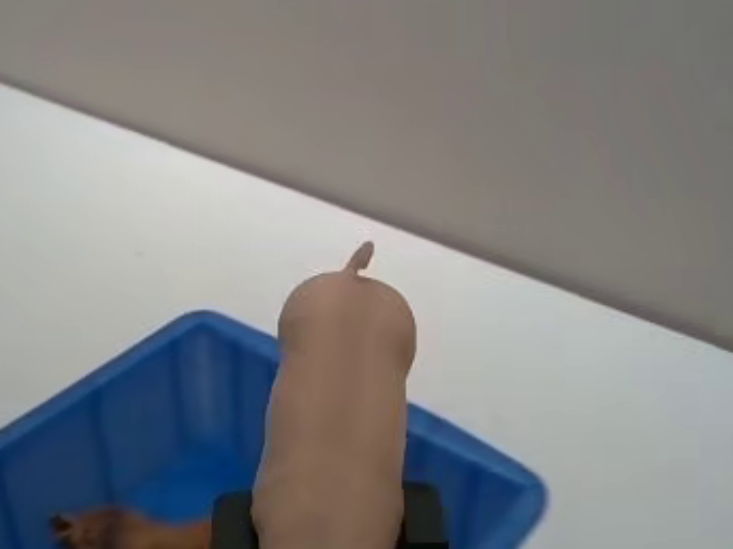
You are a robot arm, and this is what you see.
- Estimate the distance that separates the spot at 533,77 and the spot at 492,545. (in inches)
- Around 12.6 in
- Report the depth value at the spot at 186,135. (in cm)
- Around 69.5 cm
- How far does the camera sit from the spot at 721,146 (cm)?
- Around 47.8 cm
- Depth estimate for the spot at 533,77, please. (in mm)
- Around 518 mm
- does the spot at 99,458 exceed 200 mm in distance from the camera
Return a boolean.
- True
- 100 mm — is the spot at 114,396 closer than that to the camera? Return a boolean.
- False
